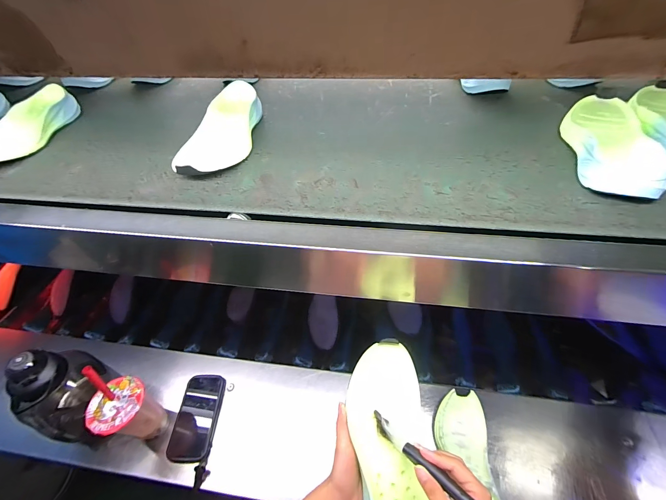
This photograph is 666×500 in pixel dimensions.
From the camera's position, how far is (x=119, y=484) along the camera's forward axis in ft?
4.06

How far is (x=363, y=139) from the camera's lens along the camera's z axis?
1.777ft

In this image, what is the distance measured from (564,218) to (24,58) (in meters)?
0.49

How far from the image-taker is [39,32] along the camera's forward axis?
124 millimetres

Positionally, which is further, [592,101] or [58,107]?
[58,107]

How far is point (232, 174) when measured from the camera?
0.48 meters

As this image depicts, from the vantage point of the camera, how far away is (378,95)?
0.67 meters

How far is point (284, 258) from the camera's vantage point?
0.78 meters

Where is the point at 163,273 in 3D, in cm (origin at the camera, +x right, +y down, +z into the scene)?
(-38.9, 5.4, 69.8)

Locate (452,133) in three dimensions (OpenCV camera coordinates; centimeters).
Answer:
(21.3, -20.8, 53.9)

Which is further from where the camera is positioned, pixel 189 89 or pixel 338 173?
pixel 189 89

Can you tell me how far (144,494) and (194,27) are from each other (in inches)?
67.91

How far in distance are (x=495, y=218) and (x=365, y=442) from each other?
0.34m

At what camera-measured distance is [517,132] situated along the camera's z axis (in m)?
0.53

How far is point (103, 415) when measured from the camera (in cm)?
51.3

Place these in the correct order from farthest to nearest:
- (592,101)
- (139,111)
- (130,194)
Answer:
(139,111), (592,101), (130,194)

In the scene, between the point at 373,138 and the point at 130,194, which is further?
the point at 373,138

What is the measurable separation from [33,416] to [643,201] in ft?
3.22

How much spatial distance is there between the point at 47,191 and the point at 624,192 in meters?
0.83

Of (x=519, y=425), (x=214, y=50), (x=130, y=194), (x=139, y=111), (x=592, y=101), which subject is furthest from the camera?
(x=139, y=111)

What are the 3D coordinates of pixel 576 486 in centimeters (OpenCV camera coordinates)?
(42.5, 41.4, 53.0)

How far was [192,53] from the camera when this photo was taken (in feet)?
0.40

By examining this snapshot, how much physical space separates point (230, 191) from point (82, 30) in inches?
13.13
